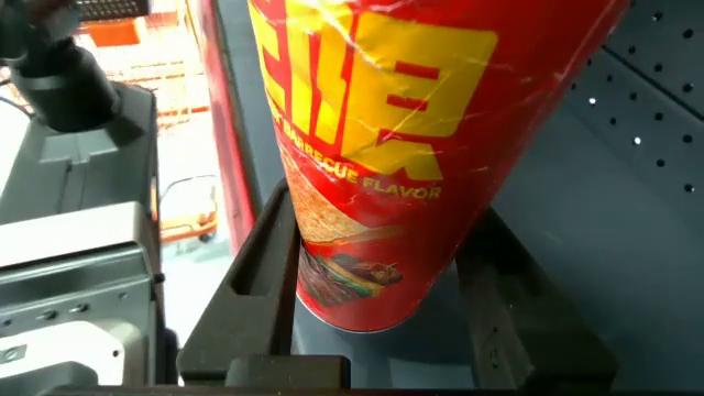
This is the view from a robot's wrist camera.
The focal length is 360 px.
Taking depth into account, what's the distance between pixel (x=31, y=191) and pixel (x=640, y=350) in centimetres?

53.4 centimeters.

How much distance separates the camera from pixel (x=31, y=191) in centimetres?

36.9 centimeters.

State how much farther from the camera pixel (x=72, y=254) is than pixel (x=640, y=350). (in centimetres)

12.0 centimeters.

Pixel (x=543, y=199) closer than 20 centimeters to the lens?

Nope.

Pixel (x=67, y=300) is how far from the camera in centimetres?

33.4 centimeters.

